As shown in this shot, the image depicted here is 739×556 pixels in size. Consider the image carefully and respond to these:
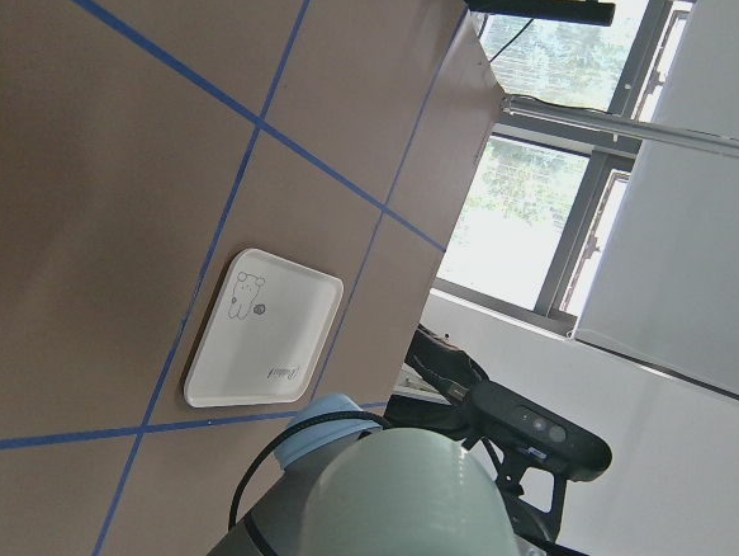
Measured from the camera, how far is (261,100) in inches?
27.64

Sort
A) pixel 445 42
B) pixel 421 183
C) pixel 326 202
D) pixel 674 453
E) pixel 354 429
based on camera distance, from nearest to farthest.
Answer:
pixel 354 429
pixel 326 202
pixel 445 42
pixel 421 183
pixel 674 453

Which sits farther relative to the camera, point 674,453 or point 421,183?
point 674,453

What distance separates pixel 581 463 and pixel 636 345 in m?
2.192

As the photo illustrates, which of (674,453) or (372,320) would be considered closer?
(372,320)

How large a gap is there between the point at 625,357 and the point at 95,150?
223.5 centimetres

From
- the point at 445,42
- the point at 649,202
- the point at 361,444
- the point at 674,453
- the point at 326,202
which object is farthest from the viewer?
the point at 649,202

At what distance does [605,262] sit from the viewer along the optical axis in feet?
7.845

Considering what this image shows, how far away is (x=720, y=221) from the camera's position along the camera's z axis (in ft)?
7.362

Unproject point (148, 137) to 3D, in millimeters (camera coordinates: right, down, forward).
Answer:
(-218, -138, 582)

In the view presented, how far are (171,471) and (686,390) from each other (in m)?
1.991

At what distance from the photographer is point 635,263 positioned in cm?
234.5

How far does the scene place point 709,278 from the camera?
2234 mm

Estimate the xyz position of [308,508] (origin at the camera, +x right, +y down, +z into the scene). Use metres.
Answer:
(-0.020, 0.077, 0.196)

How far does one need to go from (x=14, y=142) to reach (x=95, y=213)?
10.1cm

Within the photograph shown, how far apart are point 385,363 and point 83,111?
3.033 feet

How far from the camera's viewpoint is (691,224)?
7.486 feet

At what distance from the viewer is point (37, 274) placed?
0.527 m

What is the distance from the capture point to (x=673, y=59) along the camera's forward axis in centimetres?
245.6

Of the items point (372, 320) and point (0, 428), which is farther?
point (372, 320)

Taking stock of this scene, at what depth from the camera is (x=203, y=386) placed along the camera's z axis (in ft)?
2.562

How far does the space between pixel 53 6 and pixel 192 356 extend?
0.421 m

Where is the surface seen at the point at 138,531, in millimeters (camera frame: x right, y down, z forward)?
(-303, 333, 768)
